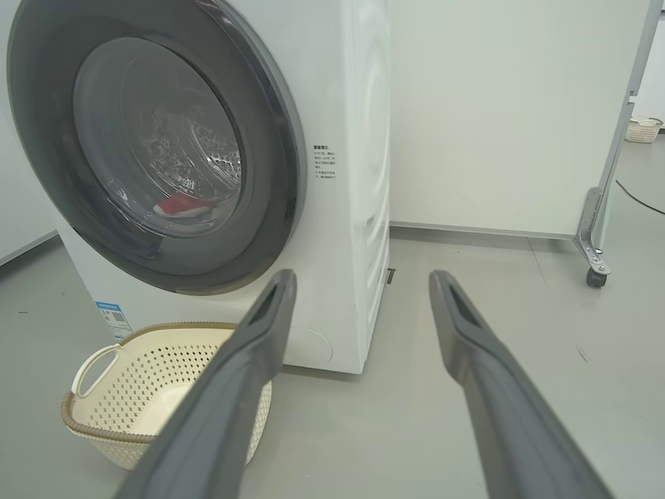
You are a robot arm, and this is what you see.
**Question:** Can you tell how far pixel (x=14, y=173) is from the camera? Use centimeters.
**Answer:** 114 centimeters

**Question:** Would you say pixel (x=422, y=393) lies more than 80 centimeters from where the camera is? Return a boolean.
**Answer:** False

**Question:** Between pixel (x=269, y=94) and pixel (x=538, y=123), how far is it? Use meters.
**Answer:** 0.76 meters

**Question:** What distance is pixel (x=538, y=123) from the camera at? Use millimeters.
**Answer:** 860 millimeters

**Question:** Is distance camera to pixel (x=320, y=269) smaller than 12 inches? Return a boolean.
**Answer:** False

